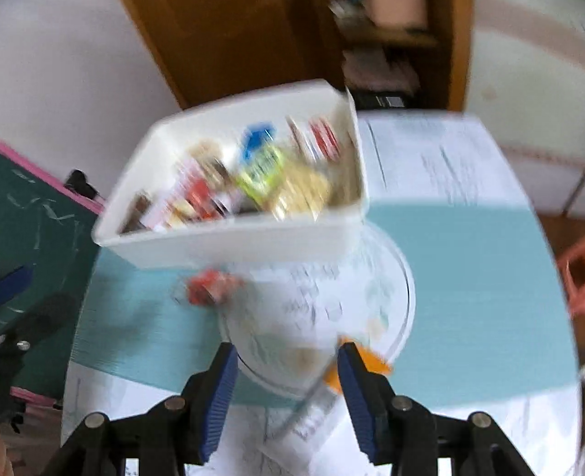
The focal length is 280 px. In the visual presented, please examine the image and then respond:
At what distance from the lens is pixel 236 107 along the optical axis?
1.241 feet

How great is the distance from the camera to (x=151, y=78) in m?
1.15

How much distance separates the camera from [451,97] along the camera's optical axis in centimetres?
64.5

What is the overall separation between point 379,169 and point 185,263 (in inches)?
10.53

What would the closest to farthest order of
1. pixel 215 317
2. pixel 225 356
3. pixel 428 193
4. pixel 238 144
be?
pixel 225 356, pixel 215 317, pixel 428 193, pixel 238 144

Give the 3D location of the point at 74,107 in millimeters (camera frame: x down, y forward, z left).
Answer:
(-531, 725, 799)

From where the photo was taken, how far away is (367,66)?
93.8cm

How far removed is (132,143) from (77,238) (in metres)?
0.72

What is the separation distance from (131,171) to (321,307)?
322mm

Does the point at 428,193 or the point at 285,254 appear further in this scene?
the point at 428,193

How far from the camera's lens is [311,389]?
217 millimetres

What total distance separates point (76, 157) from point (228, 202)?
910mm

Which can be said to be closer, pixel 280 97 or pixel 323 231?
pixel 323 231

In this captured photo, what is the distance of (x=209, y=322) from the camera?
276mm

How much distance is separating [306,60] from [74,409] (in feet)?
4.97

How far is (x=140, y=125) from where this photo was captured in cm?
111.7

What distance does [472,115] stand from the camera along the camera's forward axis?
2.249 feet

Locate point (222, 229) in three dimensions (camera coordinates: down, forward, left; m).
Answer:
(-0.008, 0.229, 0.058)

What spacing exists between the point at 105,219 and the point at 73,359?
0.700ft

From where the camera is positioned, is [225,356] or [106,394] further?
[106,394]

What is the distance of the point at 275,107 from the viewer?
37.6 cm

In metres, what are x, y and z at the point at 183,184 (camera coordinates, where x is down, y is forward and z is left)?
(-0.060, 0.283, 0.117)

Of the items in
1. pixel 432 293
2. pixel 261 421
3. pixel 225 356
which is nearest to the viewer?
pixel 225 356
